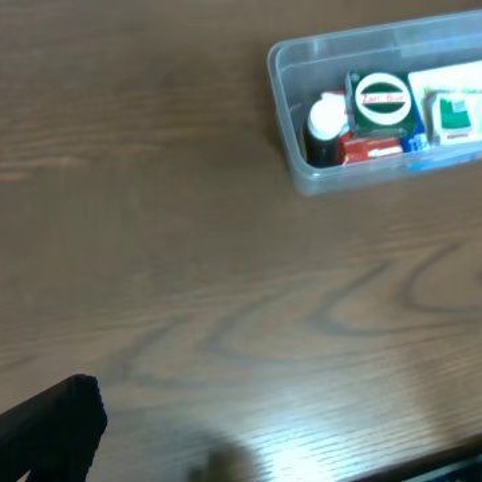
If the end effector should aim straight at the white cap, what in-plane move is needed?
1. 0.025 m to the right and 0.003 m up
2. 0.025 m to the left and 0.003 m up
1
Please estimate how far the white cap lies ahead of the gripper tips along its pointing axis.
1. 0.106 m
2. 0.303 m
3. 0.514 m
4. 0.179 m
2
